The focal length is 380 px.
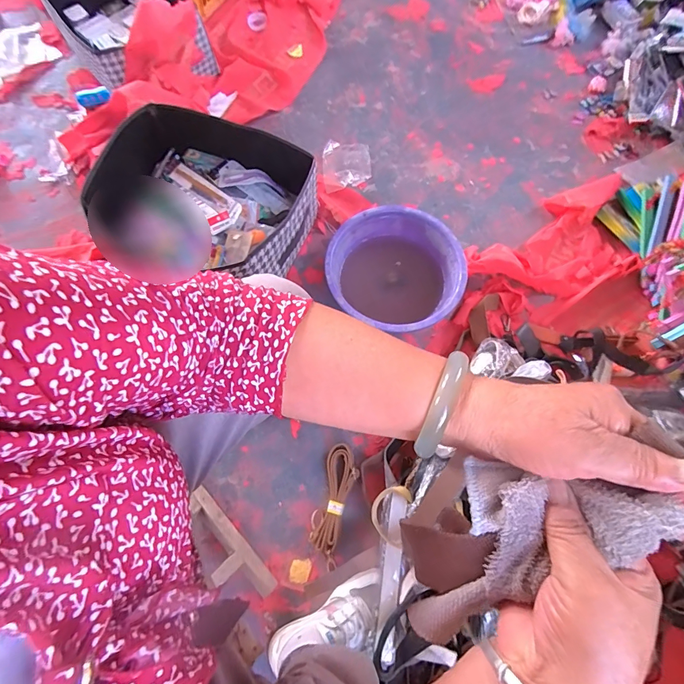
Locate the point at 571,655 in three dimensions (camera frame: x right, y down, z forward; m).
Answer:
(0.108, 0.148, 0.179)

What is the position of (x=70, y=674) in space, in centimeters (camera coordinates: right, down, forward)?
(-11.8, 14.4, 16.4)

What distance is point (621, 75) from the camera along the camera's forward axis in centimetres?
111.7

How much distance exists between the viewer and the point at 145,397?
0.238 m

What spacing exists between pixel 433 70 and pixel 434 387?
124.2 centimetres

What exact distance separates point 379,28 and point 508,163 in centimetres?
62.3

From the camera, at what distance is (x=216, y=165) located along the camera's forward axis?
3.001ft

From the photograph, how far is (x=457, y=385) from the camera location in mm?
239

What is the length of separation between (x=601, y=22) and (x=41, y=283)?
1.756m

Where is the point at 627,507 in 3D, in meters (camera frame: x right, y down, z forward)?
(0.145, 0.084, 0.192)

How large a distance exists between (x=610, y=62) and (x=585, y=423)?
1.524 meters

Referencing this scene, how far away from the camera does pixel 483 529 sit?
0.217 metres

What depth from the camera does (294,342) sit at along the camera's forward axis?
25.8 centimetres

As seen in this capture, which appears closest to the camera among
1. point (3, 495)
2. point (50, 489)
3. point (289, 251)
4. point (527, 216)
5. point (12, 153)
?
point (3, 495)

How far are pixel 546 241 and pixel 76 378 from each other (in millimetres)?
1009

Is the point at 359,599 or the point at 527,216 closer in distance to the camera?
the point at 359,599

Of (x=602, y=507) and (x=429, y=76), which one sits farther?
(x=429, y=76)

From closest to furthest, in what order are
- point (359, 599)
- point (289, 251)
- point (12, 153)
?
1. point (359, 599)
2. point (289, 251)
3. point (12, 153)

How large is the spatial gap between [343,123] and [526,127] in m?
0.517

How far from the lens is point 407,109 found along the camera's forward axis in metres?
1.084

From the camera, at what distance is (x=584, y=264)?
0.919 m

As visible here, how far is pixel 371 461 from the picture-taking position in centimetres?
74.8

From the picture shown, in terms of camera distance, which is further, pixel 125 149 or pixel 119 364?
pixel 125 149
